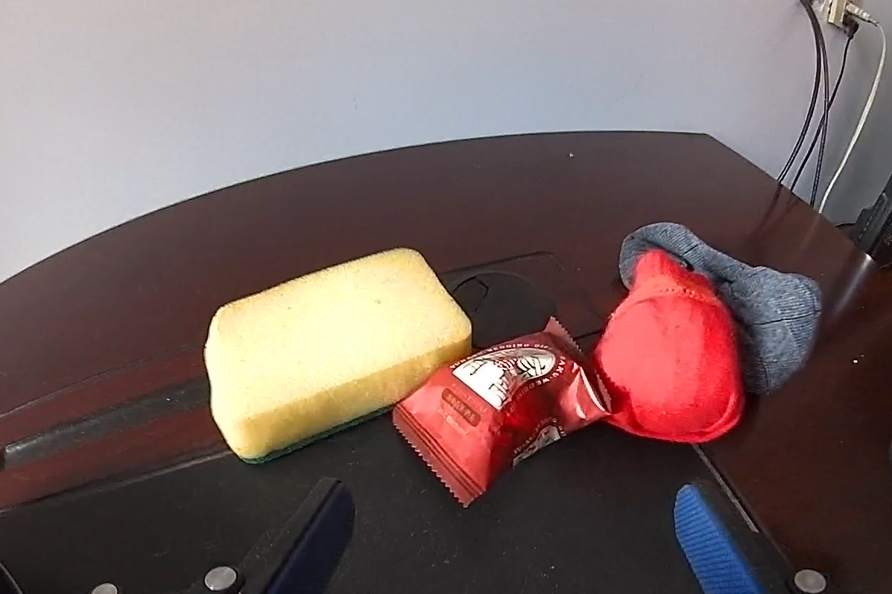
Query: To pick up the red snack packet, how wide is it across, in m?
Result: A gripper closing on the red snack packet needs an opening of about 0.040 m.
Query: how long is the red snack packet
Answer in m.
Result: Taking its longest dimension, the red snack packet measures about 0.067 m.
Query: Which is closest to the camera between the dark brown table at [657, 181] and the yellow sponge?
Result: Of the dark brown table and the yellow sponge, the shallower in depth is the yellow sponge.
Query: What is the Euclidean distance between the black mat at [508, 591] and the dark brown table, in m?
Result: The black mat and the dark brown table are 0.337 m apart.
